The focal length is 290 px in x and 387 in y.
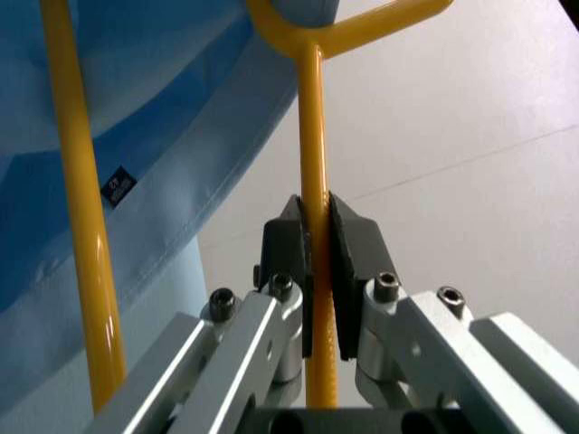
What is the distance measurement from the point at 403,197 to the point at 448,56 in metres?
0.427

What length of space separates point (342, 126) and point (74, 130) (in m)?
0.726

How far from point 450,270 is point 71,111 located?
75.1 centimetres

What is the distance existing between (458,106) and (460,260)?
36.0 centimetres

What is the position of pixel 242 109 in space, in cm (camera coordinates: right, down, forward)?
(-2.4, -4.3, 15.6)

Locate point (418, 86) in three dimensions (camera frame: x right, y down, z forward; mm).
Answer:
(379, -290, 854)

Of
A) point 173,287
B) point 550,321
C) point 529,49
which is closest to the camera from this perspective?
point 173,287

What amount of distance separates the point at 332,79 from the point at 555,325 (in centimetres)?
70.1

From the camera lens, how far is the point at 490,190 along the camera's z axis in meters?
0.770

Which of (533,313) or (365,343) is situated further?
(533,313)

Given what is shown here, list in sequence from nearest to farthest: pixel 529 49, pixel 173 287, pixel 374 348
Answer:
pixel 374 348
pixel 173 287
pixel 529 49

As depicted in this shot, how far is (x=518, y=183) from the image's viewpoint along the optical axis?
78.6 centimetres

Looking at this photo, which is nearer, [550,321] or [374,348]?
[374,348]

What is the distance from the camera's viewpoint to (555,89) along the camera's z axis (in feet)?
2.982

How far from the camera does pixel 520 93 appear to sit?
888mm

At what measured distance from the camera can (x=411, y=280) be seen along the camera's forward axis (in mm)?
670

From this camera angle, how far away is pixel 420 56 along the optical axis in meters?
0.892

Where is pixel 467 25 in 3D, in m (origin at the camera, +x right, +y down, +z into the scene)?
(0.584, -0.474, 0.953)

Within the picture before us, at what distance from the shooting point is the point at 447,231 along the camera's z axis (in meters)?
0.720

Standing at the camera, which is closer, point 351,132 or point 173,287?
point 173,287

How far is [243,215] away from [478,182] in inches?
24.17

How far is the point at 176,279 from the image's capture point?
0.481m

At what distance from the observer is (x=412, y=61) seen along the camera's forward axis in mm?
882
